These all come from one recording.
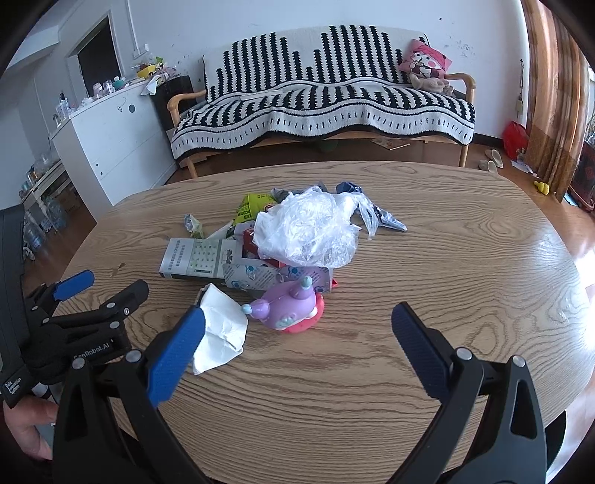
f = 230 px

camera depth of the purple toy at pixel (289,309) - 7.1 inches.
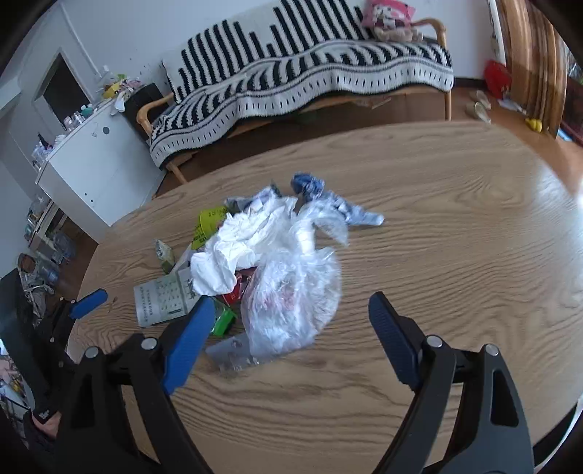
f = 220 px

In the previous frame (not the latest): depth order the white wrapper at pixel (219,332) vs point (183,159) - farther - Point (183,159).
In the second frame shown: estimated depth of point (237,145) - 58.1 inches.
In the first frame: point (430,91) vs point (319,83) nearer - Point (430,91).
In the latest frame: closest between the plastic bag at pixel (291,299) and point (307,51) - The plastic bag at pixel (291,299).
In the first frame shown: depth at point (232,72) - 46.7 inches.
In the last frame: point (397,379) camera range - 5.9 inches.
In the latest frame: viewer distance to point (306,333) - 7.0 inches.
